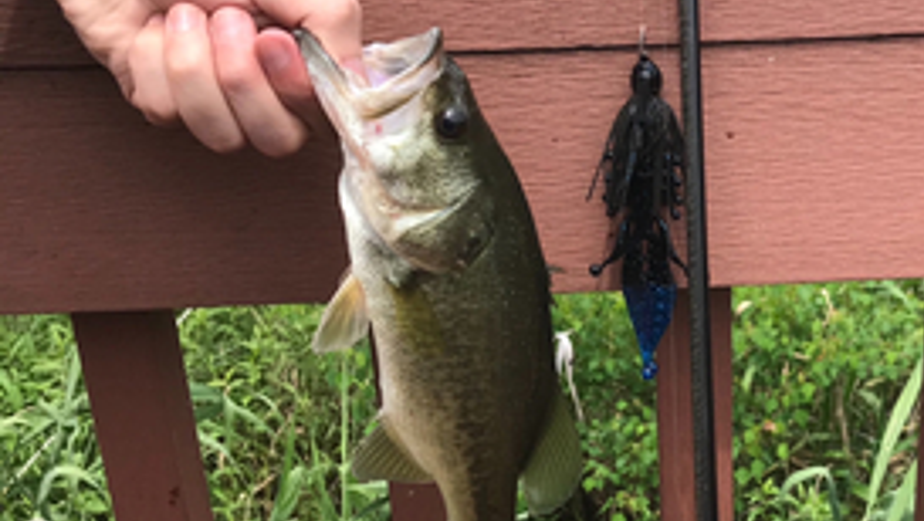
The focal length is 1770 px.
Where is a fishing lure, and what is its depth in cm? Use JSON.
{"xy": [644, 204], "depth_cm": 67.5}
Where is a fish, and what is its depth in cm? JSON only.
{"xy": [445, 309], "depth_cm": 63.2}
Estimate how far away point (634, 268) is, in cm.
68.6
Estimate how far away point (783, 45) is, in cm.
66.5
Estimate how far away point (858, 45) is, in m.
0.67
